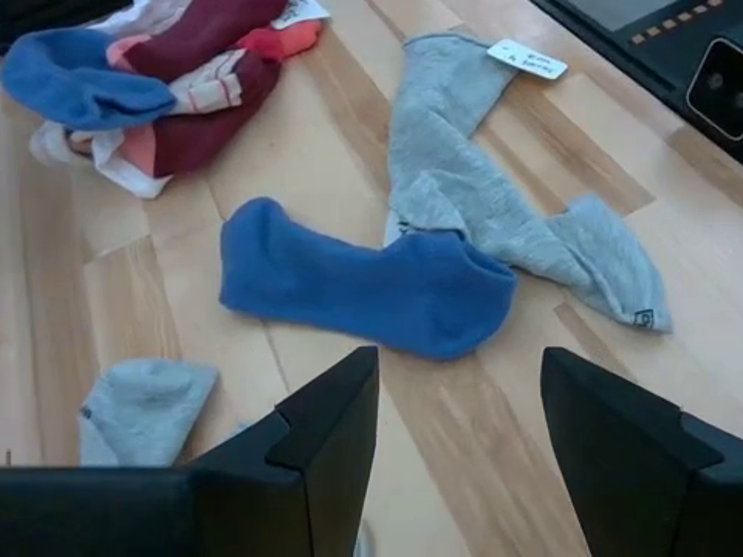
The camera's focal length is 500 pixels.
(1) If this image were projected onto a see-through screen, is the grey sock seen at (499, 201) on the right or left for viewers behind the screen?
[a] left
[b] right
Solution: a
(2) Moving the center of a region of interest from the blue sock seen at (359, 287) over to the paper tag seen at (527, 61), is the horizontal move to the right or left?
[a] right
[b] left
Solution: a
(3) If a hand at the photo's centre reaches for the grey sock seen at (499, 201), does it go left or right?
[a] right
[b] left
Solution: a
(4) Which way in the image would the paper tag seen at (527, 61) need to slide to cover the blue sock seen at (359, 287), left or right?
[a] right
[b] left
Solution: b
